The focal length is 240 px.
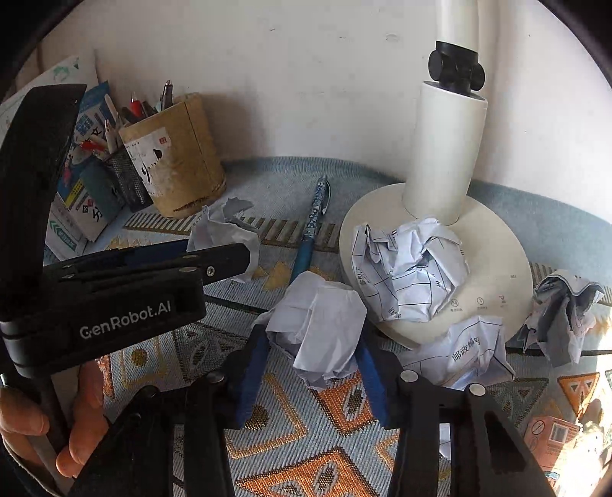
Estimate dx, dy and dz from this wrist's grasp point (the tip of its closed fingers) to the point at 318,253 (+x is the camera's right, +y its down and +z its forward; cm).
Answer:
(0.6, -5.0, 4.4)

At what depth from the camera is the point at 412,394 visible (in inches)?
2.59

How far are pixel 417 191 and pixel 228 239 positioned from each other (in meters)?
0.134

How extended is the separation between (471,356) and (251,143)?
0.910 feet

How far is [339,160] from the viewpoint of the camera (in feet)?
0.745

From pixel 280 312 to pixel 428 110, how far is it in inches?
5.60

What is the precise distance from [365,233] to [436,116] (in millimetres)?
85

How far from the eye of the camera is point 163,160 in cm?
17.1

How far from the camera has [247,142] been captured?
0.237 metres

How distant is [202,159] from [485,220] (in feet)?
0.884

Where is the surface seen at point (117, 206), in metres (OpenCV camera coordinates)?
(-0.301, -0.103, 0.270)

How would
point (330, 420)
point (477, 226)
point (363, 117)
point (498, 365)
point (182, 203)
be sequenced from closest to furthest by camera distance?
point (498, 365), point (330, 420), point (477, 226), point (363, 117), point (182, 203)

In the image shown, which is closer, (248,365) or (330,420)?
(248,365)

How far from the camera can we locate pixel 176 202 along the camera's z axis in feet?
0.690

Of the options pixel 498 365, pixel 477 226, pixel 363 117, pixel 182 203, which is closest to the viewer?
pixel 498 365

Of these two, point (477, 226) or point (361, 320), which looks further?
point (477, 226)

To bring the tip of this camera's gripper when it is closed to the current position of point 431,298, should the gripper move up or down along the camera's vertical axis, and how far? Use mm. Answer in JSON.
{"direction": "up", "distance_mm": 24}

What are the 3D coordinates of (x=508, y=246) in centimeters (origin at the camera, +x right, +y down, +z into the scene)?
(15.7, -2.0, 13.6)

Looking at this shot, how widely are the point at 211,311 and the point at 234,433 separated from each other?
85 millimetres

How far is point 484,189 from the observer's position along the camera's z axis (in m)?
0.183

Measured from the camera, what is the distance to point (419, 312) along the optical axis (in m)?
0.104

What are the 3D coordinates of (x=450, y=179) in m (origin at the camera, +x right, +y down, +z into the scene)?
(0.093, -0.060, 0.126)

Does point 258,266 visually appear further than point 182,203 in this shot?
No

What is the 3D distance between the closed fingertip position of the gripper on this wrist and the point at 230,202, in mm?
98

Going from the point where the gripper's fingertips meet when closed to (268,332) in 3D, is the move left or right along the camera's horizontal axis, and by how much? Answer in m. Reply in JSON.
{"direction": "left", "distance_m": 0.020}

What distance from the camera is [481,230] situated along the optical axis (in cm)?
14.9

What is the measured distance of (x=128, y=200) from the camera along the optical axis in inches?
10.20
